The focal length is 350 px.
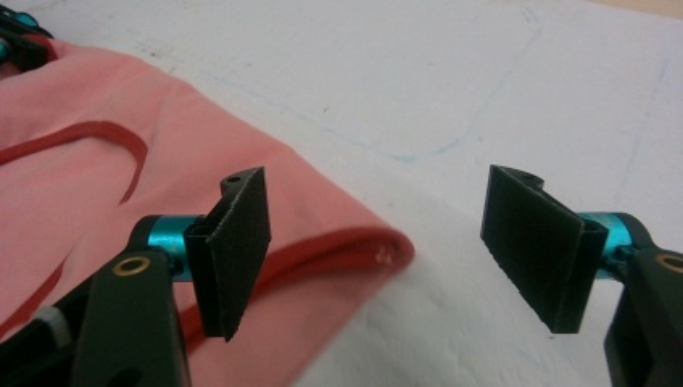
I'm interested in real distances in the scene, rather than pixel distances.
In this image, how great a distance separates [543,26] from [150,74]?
266mm

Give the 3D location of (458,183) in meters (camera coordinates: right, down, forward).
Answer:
(0.056, -0.005, 0.167)

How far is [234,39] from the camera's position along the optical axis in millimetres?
263

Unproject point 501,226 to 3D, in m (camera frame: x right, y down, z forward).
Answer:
(0.044, 0.009, 0.095)

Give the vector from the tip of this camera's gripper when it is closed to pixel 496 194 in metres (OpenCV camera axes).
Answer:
(0.034, -0.006, -0.016)

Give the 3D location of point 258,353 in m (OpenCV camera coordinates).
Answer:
(-0.030, 0.059, 0.127)

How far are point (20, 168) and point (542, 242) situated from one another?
258mm

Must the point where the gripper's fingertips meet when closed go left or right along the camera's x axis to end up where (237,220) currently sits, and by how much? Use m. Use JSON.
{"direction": "left", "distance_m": 0.032}

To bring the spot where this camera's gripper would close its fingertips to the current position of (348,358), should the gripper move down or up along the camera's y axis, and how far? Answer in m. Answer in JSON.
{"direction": "down", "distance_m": 0.053}

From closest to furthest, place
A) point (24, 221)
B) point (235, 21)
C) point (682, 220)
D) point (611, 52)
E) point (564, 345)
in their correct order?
point (564, 345) → point (682, 220) → point (24, 221) → point (611, 52) → point (235, 21)

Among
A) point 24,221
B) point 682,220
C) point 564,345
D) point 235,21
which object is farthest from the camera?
point 235,21

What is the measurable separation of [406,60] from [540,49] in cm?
8.5

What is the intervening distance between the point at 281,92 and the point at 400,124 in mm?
79

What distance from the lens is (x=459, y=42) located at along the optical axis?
235mm

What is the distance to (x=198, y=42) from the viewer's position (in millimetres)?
266

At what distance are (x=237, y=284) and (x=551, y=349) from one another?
0.362ft

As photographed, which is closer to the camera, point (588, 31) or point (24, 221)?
point (24, 221)

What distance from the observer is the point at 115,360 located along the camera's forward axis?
0.04 m

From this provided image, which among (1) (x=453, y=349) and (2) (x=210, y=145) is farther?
(2) (x=210, y=145)

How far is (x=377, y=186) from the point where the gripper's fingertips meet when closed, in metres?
0.06

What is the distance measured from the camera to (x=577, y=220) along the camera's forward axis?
69 millimetres

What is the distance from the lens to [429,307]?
0.13m

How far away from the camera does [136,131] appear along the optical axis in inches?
7.80

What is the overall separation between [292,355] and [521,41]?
0.23 meters

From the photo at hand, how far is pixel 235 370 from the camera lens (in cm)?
12.4

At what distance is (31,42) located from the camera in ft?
0.79
